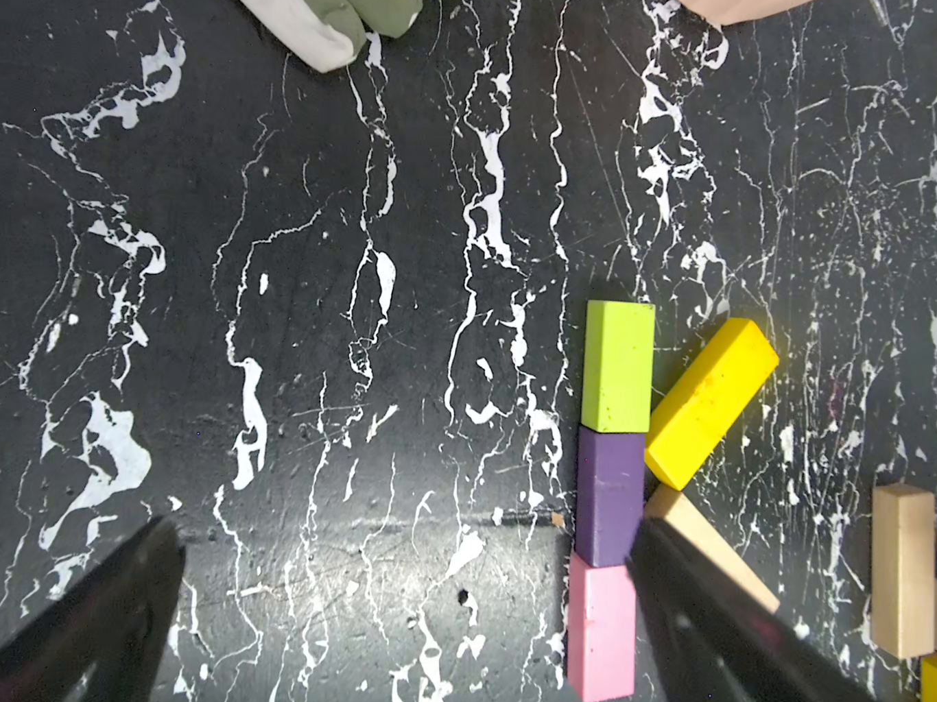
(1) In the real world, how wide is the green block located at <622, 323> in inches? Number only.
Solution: 1.3
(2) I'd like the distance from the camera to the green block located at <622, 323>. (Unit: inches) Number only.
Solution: 9.0
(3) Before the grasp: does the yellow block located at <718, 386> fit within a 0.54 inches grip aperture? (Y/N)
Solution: N.
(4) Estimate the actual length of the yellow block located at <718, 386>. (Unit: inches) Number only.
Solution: 3.7
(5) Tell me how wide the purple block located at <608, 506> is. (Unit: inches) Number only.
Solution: 1.3
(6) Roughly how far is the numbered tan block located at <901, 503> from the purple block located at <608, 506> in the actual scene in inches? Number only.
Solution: 7.9
